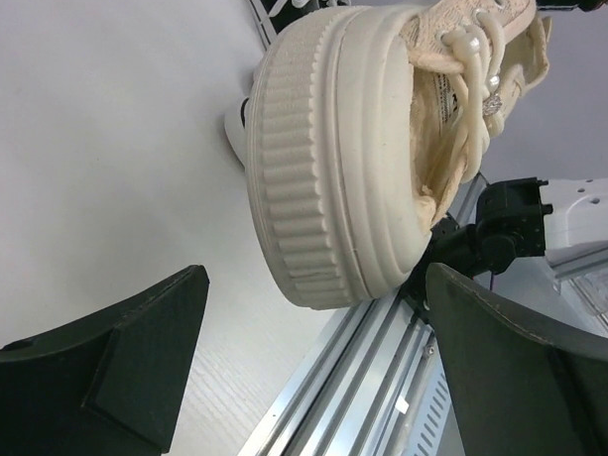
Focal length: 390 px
**Question:** Estimate how far the point at (x=536, y=157) lies from the point at (x=235, y=46) in the physical scene. (Unit: cm) Tell me briefly.
**Answer:** My estimate is 54.7 cm.

**Question:** Camera-to-point at (x=235, y=46) range in cm? Tell me briefly.
**Answer:** The camera is 46.1 cm from the point at (x=235, y=46).

**Question:** Estimate depth: the point at (x=568, y=249). (Unit: cm) Tell me briefly.
**Answer:** Maybe 71.9 cm.

**Question:** Straight-line distance, the point at (x=568, y=249) to the point at (x=315, y=331) in cm? Tell me briefly.
**Answer:** Roughly 61.3 cm in a straight line.

